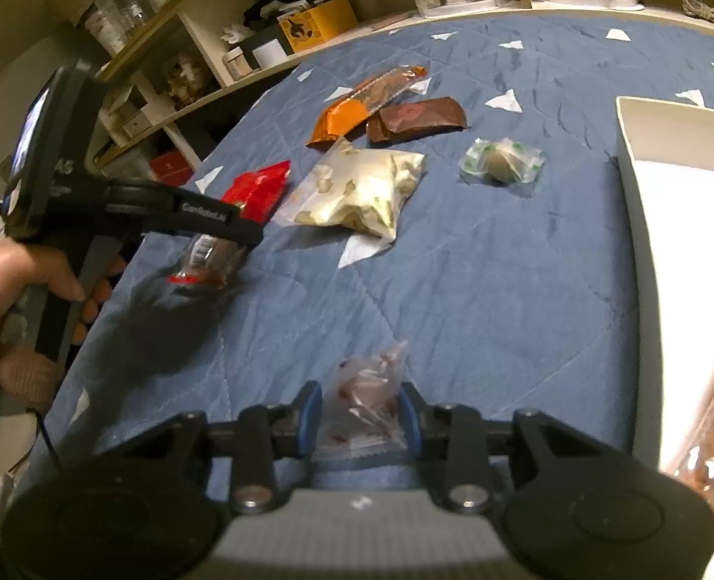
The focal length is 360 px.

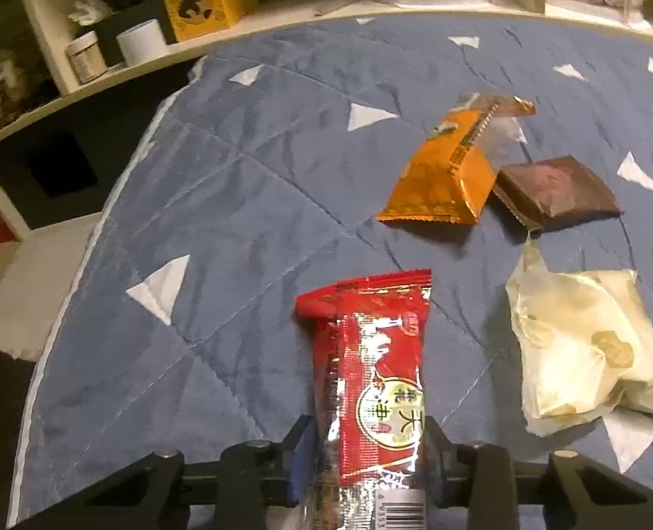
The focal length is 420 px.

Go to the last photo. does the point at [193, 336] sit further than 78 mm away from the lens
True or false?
true
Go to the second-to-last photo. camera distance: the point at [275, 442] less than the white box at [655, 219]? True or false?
true
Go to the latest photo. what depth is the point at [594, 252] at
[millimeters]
Its depth is about 207 mm.
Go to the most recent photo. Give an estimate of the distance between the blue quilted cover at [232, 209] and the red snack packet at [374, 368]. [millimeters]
Around 148 mm.
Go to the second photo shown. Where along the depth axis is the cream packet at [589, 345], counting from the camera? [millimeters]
Around 149 mm.
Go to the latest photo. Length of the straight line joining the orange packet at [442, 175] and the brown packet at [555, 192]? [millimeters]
Best guess: 76 mm.
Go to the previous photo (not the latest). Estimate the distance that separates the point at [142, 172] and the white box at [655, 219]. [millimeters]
About 1591 mm apart.
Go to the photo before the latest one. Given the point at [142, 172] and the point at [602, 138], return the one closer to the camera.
It's the point at [602, 138].
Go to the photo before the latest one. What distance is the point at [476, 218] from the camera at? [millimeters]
Around 221 mm.
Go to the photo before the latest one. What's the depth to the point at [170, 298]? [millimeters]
Around 275 mm.
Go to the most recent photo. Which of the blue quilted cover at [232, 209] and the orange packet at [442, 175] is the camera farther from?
the blue quilted cover
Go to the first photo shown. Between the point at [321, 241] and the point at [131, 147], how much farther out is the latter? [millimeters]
That's about 882 mm.
